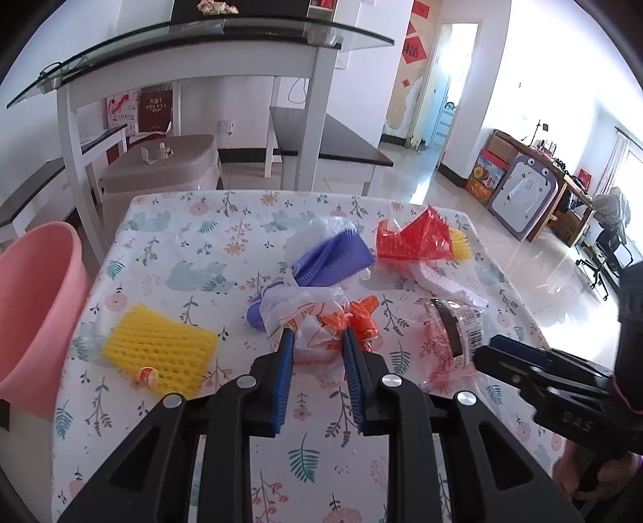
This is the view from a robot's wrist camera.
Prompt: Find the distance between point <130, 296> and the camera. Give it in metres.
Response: About 0.173 m.

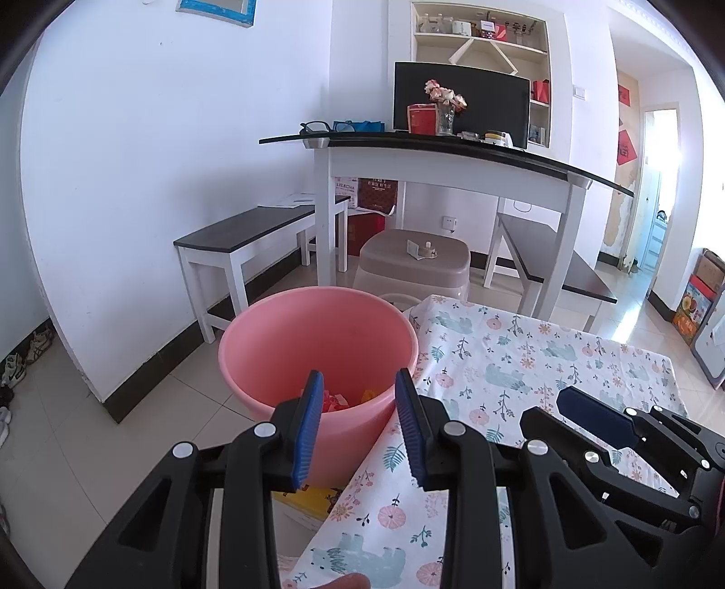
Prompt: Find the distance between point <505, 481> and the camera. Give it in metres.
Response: About 0.063 m.

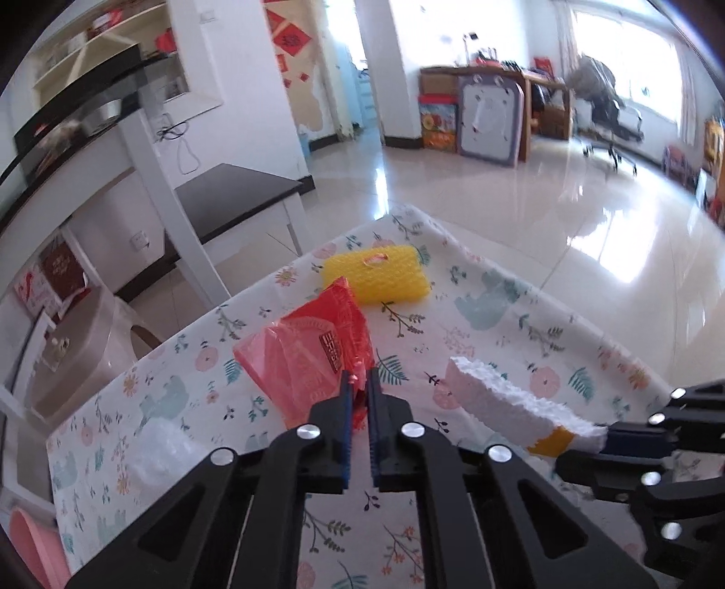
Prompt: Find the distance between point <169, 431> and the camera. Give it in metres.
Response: About 0.156 m.

